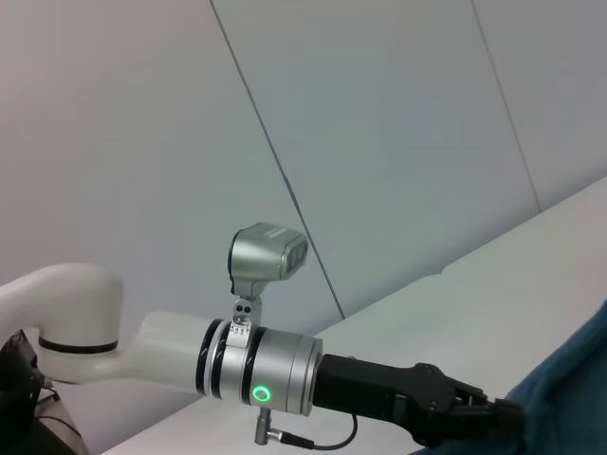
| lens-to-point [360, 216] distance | 846 mm |
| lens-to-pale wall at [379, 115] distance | 836 mm |
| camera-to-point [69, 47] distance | 694 mm |
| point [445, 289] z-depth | 788 mm |
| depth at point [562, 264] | 715 mm |
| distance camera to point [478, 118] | 890 mm |
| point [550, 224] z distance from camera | 863 mm |
